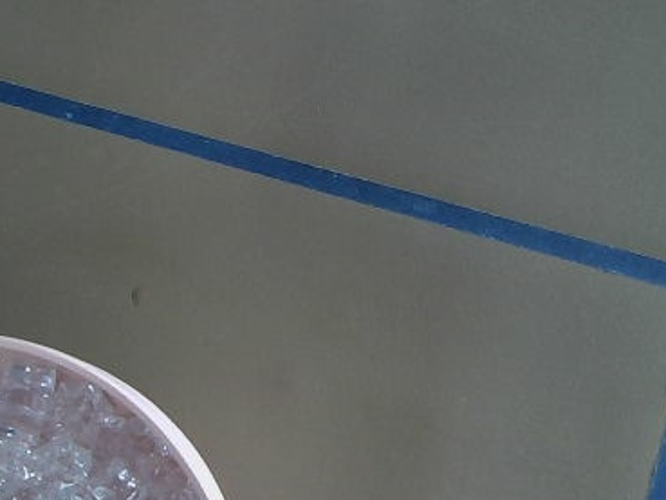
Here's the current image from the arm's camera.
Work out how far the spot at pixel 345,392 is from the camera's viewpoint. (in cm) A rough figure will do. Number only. 36
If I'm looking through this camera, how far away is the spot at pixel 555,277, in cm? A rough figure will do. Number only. 36
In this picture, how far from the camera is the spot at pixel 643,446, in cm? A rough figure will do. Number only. 35
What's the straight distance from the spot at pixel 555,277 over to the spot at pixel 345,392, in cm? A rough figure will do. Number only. 10
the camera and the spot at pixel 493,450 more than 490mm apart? Nope.
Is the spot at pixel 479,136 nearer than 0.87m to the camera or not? Yep.
